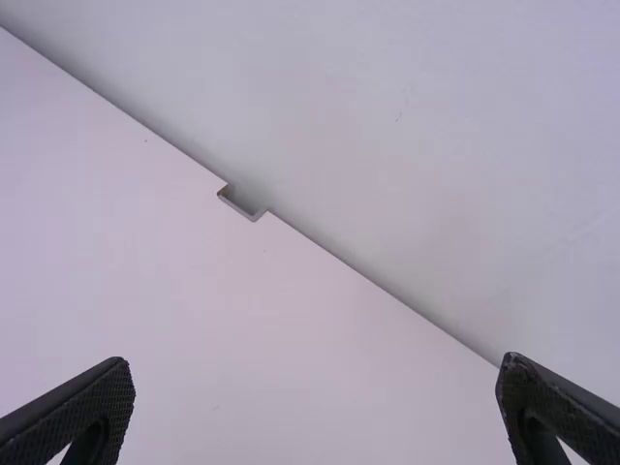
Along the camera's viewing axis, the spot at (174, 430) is 0.320 meters out.
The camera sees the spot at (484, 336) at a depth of 0.486 meters.
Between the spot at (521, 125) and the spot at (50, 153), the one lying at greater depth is the spot at (50, 153).
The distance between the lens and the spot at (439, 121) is 0.358 meters.
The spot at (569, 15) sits 0.272 meters from the camera.
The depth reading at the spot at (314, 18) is 0.358 meters.
